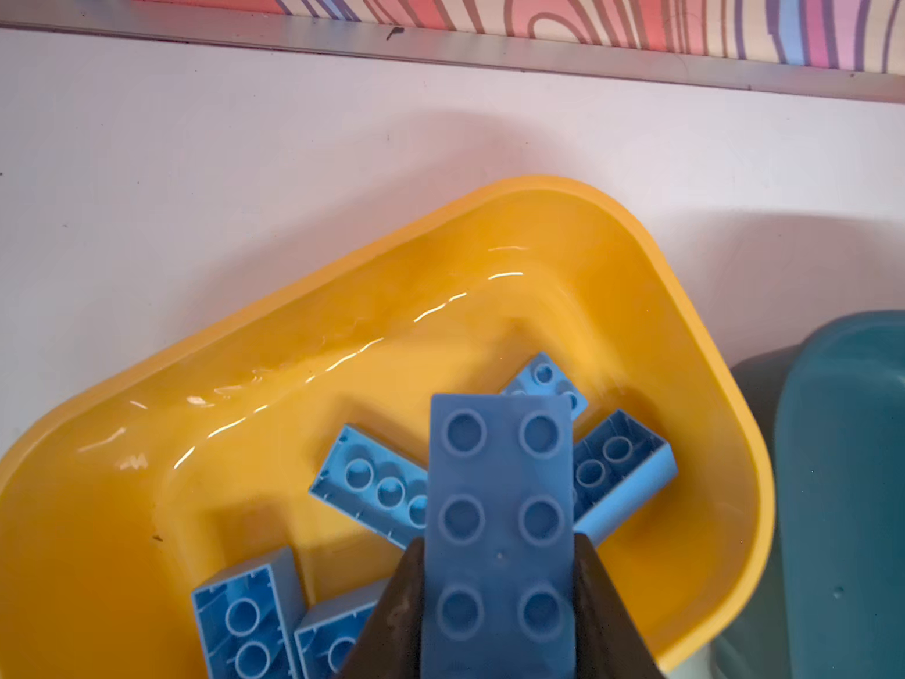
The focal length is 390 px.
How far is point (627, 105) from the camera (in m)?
0.230
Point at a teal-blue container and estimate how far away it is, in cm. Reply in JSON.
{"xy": [896, 410], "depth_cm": 21.1}
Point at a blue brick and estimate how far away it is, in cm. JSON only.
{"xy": [497, 618], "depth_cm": 8.0}
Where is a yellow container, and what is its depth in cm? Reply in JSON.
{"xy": [156, 481], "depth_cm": 17.0}
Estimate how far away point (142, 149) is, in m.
0.202
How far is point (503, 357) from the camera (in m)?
0.197
